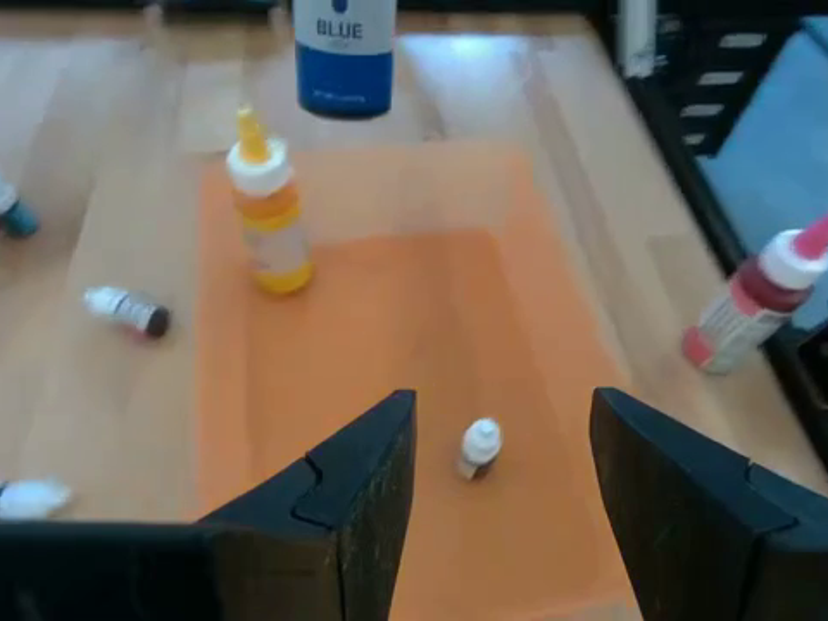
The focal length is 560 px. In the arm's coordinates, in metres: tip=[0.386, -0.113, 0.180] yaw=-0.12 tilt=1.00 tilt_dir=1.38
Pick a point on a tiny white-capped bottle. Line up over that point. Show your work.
Tiny white-capped bottle: pixel (480, 445)
Spot straight below the gripper: (416, 598)
Error right in the image ≈ 0.025 m
Error up in the image ≈ 0.058 m
Image right, in the arm's axes = (cos(yaw), sin(yaw)) = (cos(-0.12), sin(-0.12)) = (0.993, -0.120)
Image up, in the arm's axes = (-sin(yaw), cos(yaw)) = (0.120, 0.993)
Move = error right * image right + error up * image up = 0.025 * (0.993, -0.120) + 0.058 * (0.120, 0.993) = (0.032, 0.055) m
Target = tip + move = (0.386, -0.113) + (0.032, 0.055) = (0.418, -0.058) m
Length of the move = sqrt(0.032^2 + 0.055^2) = 0.064 m
Already lined up (within 0.02 m)? 0.064 >= 0.02, so no
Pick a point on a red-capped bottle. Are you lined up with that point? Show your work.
Red-capped bottle: pixel (775, 276)
Spot straight below the gripper: (416, 598)
Error right in the image ≈ 0.168 m
Error up in the image ≈ 0.131 m
Image right, in the arm's axes = (cos(yaw), sin(yaw)) = (cos(-0.12), sin(-0.12)) = (0.993, -0.120)
Image up, in the arm's axes = (-sin(yaw), cos(yaw)) = (0.120, 0.993)
Move = error right * image right + error up * image up = 0.168 * (0.993, -0.120) + 0.131 * (0.120, 0.993) = (0.183, 0.110) m
Target = tip + move = (0.386, -0.113) + (0.183, 0.110) = (0.569, -0.003) m
Length of the move = sqrt(0.183^2 + 0.110^2) = 0.214 m
Lined up (within 0.02 m)? 0.214 >= 0.02, so no
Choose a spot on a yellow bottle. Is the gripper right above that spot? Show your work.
Yellow bottle: pixel (266, 195)
Spot straight below the gripper: (416, 598)
Error right in the image ≈ -0.085 m
Error up in the image ≈ 0.163 m
Image right, in the arm's axes = (cos(yaw), sin(yaw)) = (cos(-0.12), sin(-0.12)) = (0.993, -0.120)
Image up, in the arm's axes = (-sin(yaw), cos(yaw)) = (0.120, 0.993)
Move = error right * image right + error up * image up = -0.085 * (0.993, -0.120) + 0.163 * (0.120, 0.993) = (-0.065, 0.172) m
Target = tip + move = (0.386, -0.113) + (-0.065, 0.172) = (0.321, 0.059) m
Length of the move = sqrt((-0.065)^2 + 0.172^2) = 0.184 m
Lined up (within 0.02 m)? 0.184 >= 0.02, so no
